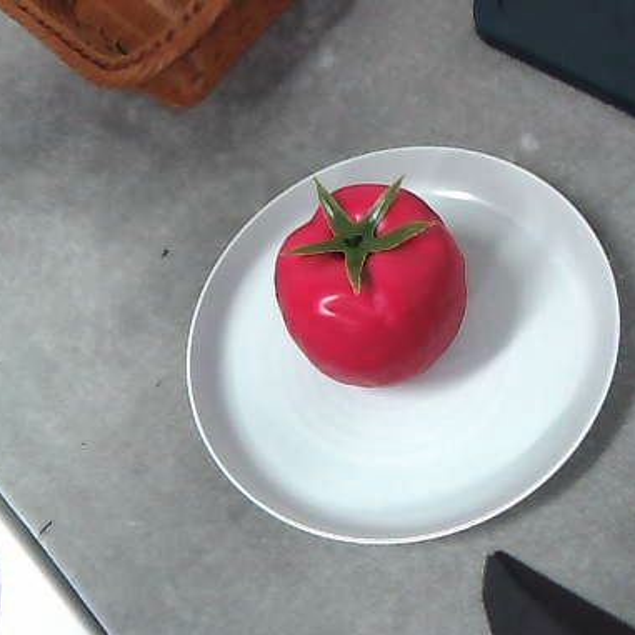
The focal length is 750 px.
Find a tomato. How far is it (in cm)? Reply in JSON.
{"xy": [370, 275], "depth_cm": 28.5}
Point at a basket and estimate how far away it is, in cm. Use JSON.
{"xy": [167, 49], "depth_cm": 37.3}
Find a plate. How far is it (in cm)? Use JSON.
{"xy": [419, 459], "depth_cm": 31.9}
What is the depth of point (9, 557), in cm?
38.2
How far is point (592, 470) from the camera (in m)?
0.29
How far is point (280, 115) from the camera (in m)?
0.41
